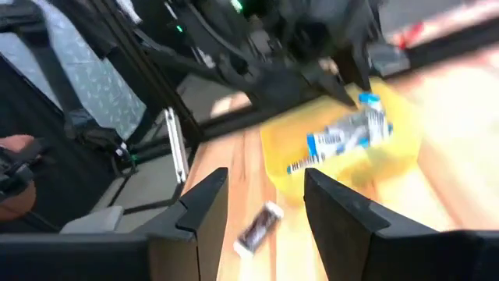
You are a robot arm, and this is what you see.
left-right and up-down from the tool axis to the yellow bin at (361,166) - right by 12.7 centimetres; down by 8.3 centimetres
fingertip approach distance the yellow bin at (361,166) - 18.0 centimetres
